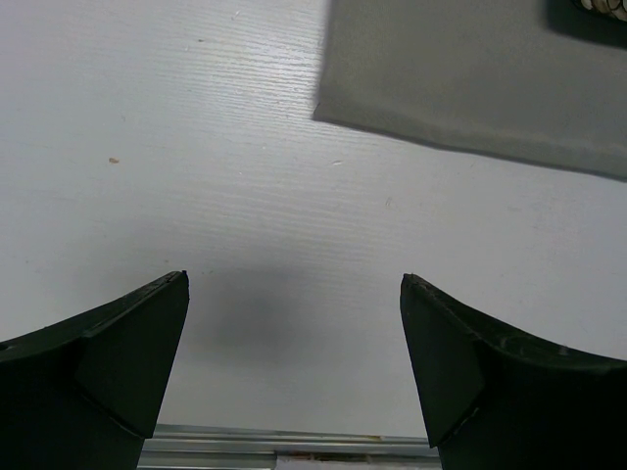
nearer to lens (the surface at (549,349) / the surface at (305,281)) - The surface at (549,349).
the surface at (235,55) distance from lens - 260 millimetres.
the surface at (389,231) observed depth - 295 millimetres.
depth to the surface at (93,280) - 283 millimetres.
